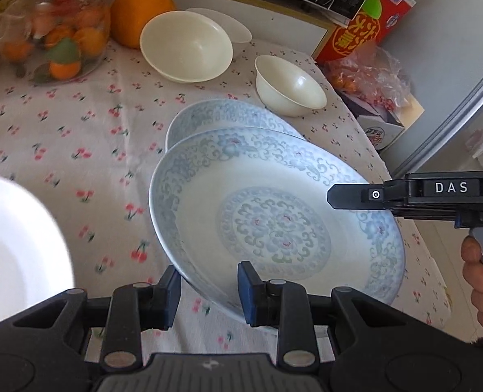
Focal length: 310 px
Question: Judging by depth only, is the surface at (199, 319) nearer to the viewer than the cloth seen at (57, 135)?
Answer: Yes

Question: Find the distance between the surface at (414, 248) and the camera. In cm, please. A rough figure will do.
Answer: Approximately 37 centimeters

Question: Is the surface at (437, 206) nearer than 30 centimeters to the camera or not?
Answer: Yes

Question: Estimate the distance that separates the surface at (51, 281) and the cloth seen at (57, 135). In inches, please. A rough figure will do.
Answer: Approximately 6 inches

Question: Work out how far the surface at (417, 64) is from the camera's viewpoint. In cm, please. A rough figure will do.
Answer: Approximately 75 centimeters

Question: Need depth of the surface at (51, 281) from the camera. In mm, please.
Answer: Approximately 163 millimeters

